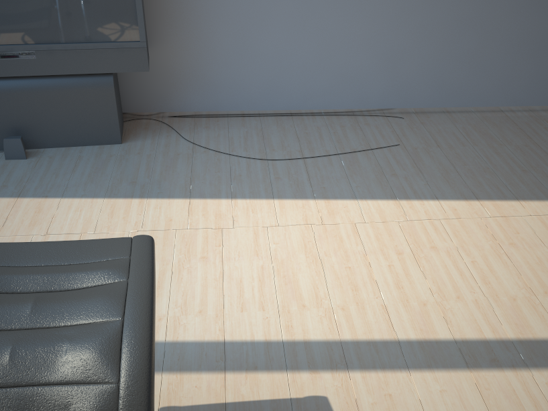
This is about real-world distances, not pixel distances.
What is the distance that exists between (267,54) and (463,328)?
104 inches

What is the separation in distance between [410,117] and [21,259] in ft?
11.4

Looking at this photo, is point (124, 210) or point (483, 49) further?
point (483, 49)

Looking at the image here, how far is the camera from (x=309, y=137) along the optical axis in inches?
172

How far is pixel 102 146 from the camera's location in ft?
13.7

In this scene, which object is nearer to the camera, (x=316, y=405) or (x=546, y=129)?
(x=316, y=405)

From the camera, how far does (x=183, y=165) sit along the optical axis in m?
3.95

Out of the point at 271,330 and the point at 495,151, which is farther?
the point at 495,151

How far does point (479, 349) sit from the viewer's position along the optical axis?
2507 millimetres

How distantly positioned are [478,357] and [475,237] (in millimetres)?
940

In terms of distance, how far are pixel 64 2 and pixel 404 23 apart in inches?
92.6

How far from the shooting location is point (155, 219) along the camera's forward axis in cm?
338

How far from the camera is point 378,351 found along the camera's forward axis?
2497 millimetres

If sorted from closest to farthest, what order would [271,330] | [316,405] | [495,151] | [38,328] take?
[38,328]
[316,405]
[271,330]
[495,151]

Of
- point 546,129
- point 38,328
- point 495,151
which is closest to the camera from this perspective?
point 38,328

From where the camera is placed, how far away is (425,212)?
3469mm

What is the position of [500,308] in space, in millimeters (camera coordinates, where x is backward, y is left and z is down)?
(-2740, -1065, 482)

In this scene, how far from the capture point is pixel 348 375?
7.81 feet

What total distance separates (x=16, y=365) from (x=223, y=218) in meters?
1.93

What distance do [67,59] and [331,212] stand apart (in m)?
1.98

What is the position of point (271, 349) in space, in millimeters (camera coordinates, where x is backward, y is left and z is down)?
(-2507, 8, 611)

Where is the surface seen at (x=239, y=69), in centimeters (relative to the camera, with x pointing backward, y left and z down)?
(-450, 25, -102)

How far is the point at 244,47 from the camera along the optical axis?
4.42 m
